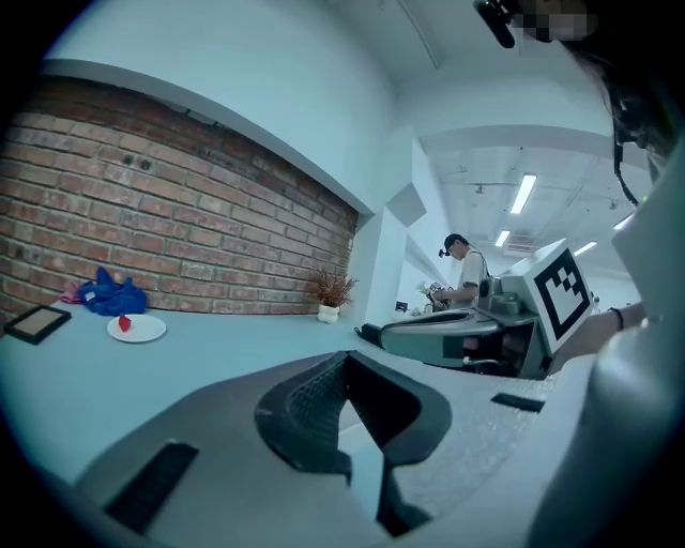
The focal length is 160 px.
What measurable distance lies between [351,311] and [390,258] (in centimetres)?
43.1

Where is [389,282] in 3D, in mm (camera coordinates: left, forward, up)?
(-307, 1063, -58)

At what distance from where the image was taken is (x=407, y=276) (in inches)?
77.45

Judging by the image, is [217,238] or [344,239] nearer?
[217,238]

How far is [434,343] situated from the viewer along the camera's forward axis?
11.3 cm

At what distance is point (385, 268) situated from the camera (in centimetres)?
101.3

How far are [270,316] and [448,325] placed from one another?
2.269 feet

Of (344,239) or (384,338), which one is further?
(344,239)

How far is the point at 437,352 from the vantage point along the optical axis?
0.367 ft

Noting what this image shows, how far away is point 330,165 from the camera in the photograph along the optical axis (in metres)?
0.646

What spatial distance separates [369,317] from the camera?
940 millimetres

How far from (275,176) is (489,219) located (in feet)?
14.853

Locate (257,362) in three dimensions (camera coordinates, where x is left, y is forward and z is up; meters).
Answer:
(0.198, 0.320, -0.206)

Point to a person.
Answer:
(467, 270)

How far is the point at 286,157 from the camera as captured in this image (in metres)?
0.560

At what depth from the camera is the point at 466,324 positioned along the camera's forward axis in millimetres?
109

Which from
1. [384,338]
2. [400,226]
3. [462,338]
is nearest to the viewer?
[462,338]

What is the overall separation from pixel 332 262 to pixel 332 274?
0.225ft
